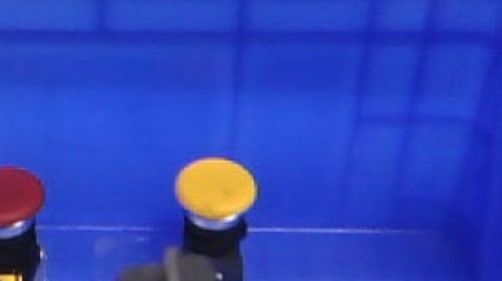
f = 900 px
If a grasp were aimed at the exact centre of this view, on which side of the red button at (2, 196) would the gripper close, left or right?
right
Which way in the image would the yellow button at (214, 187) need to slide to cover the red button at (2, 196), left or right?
left
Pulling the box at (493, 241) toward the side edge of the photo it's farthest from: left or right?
left
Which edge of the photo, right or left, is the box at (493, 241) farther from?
left
